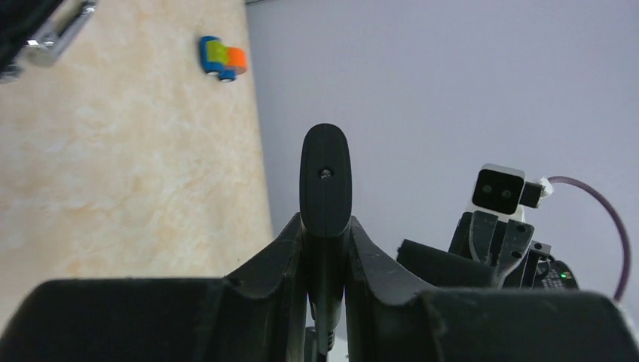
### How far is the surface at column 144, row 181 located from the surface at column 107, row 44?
Approximately 15.4 centimeters

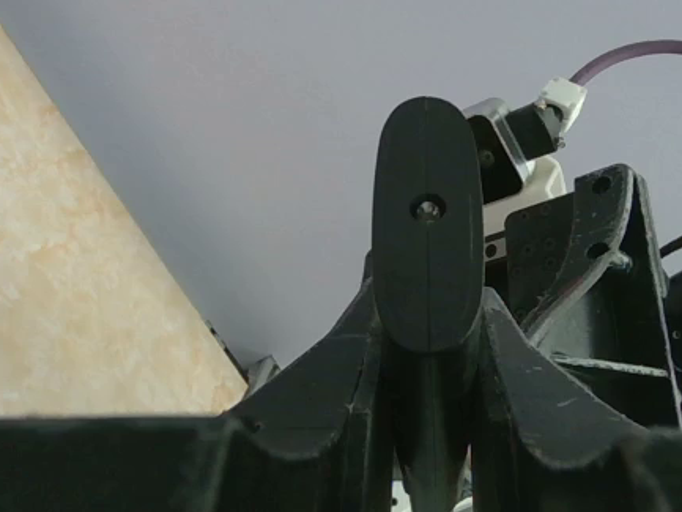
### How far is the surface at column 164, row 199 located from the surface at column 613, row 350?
Approximately 68.7 centimeters

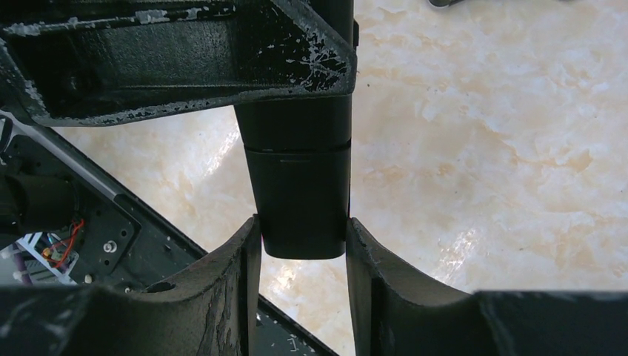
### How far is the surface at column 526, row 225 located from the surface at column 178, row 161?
Approximately 35.3 centimeters

